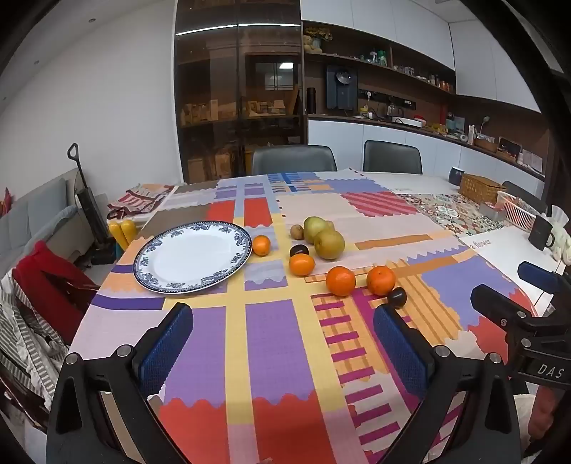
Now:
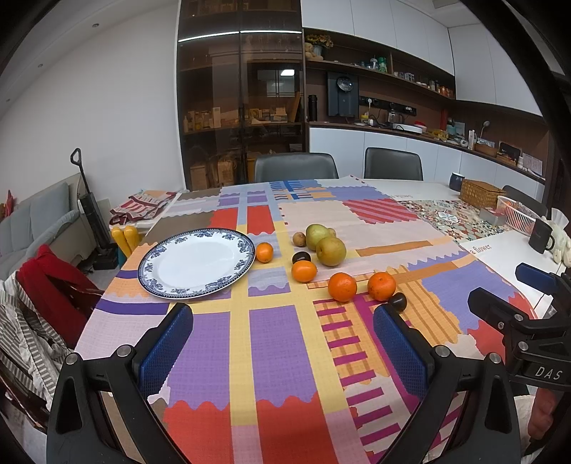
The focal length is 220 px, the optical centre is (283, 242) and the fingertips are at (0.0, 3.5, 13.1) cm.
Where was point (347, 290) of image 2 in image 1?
[345, 284]
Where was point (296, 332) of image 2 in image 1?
[293, 327]
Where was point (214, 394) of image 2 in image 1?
[209, 391]
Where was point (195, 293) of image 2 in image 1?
[190, 288]
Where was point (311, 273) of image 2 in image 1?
[309, 267]
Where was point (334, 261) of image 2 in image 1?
[333, 255]
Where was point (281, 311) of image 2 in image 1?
[278, 305]
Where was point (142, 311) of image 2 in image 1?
[137, 306]
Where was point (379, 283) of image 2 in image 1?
[379, 277]
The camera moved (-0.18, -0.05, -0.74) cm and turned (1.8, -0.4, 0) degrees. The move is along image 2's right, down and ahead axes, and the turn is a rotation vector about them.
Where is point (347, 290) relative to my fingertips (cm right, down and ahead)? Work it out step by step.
In image 1: (345, 284)
Lens distortion: small
Corrected for the turn = (345, 284) rotated by (-1.8, 0.4, 0) degrees = (347, 291)
Parallax in y = 291 - 290 = 1 px, too small to triangulate
Depth by eye ~ 26.6 cm
Right of the camera ~ 8.1 cm
Down from the camera ~ 6.0 cm
From the fingertips = (right, down, depth) - fingertips = (8.1, 6.0, 26.6) - (0.0, 3.5, 13.1) = (8.1, 2.5, 13.5) cm
Between the fingers? no
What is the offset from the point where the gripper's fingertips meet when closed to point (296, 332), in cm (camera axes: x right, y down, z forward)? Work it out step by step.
In image 1: (293, 327)
Lens distortion: small
Corrected for the turn = (293, 327) rotated by (-1.8, 0.4, 0) degrees = (295, 335)
Parallax in y = 335 - 332 = 3 px, too small to triangulate
Depth by eye ~ 24.4 cm
Right of the camera ~ 1.5 cm
Down from the camera ~ 10.6 cm
From the fingertips = (right, down, depth) - fingertips = (1.5, 10.6, 24.4) - (0.0, 3.5, 13.1) = (1.5, 7.1, 11.3) cm
Between the fingers? no
